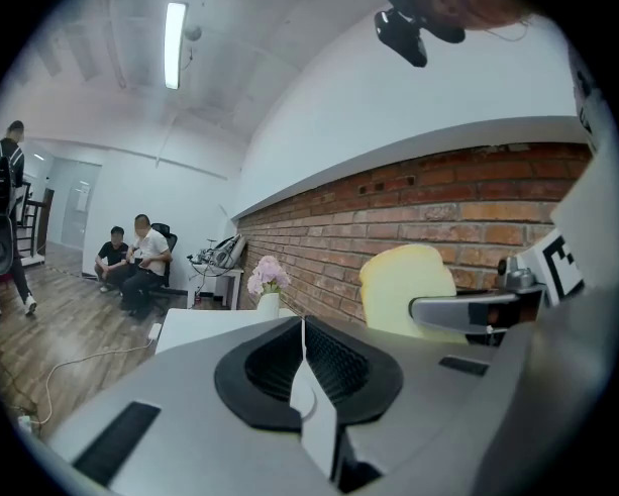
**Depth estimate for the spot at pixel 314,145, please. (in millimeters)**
671 mm

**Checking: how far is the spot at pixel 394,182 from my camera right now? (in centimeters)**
48.5 cm

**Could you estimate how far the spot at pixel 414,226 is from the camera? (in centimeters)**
41.8 cm

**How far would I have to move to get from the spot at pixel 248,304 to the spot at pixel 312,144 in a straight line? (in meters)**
1.443 m

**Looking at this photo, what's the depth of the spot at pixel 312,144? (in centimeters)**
68.5 cm

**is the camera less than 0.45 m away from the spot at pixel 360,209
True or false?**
false

